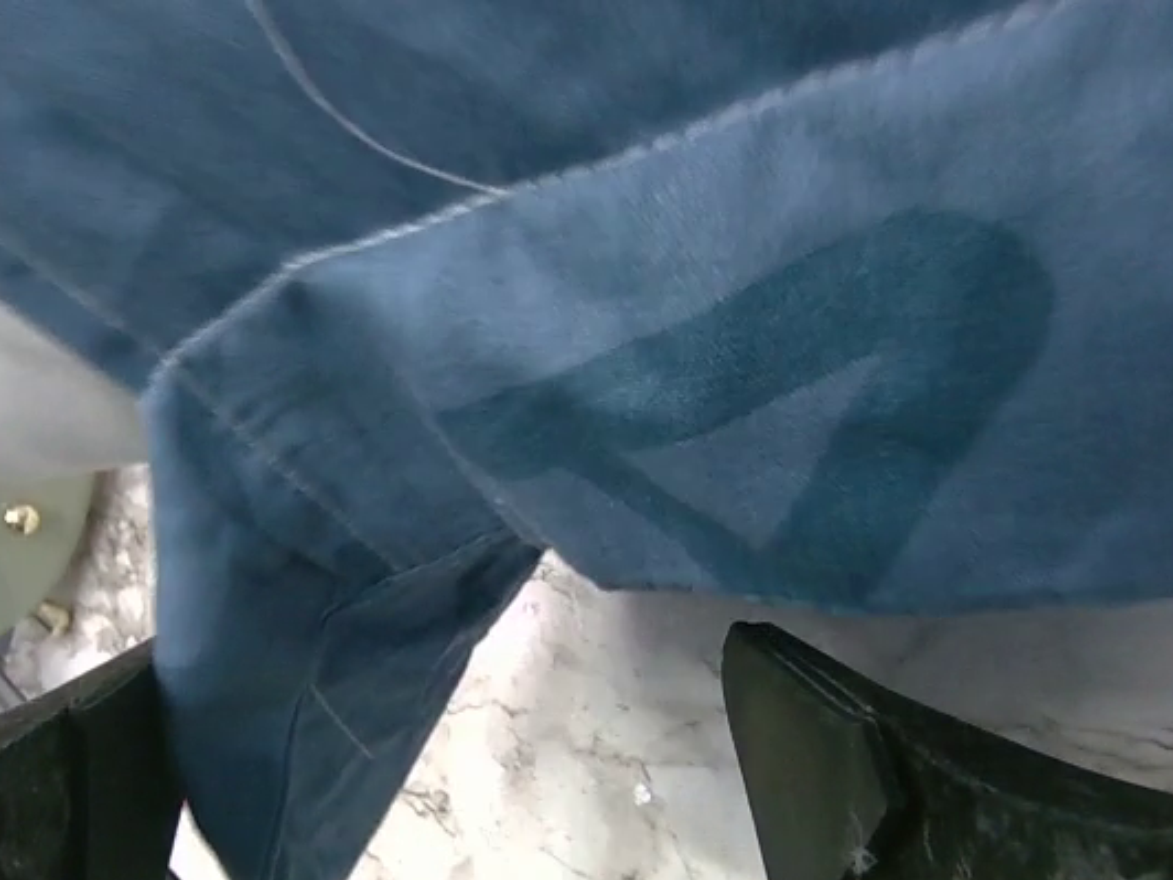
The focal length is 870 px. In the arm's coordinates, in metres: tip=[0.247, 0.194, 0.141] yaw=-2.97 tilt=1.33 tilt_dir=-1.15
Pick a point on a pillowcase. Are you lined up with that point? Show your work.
Pillowcase: at (314, 662)
Where the gripper would land if lowered vertically: (465, 639)
Error right in the image ≈ -0.003 m
Error up in the image ≈ -0.008 m
Image right, in the arm's axes = (cos(yaw), sin(yaw)) = (cos(-2.97), sin(-2.97)) = (-0.985, -0.171)
Image up, in the arm's axes = (-sin(yaw), cos(yaw)) = (0.171, -0.985)
Move = error right * image right + error up * image up = -0.003 * (-0.985, -0.171) + (-0.008) * (0.171, -0.985) = (0.002, 0.008) m
New position = tip + move = (0.247, 0.194) + (0.002, 0.008) = (0.249, 0.202) m
Distance to move = sqrt(0.002^2 + 0.008^2) = 0.008 m
Lined up (within 0.02 m)? 0.008 < 0.02, so yes
